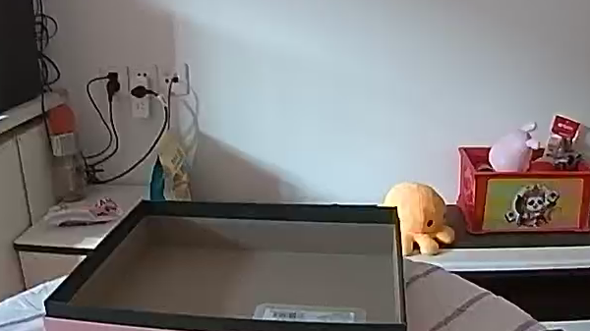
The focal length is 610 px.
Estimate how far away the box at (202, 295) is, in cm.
52.8
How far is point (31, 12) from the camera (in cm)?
151.9
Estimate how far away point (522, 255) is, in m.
1.27
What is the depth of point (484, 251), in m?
1.30
